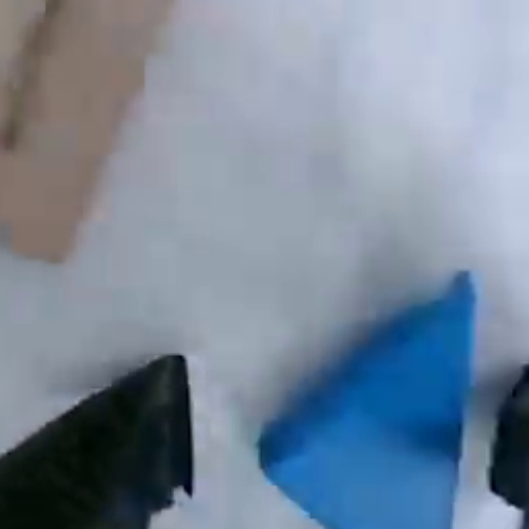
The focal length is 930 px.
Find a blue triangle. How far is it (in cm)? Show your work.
Location: (387, 451)
Edges: (269, 423), (464, 448)
Size in pixels = √((464 − 269)² + (448 − 423)²) = 197 px
Physical size ≈ 2.4 cm
Depth = focal length × physical size / size in pixels = 930 × 2.4 / 197 = 11.3 cm
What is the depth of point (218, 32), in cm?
10.3
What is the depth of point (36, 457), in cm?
10.2
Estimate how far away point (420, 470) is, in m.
0.114
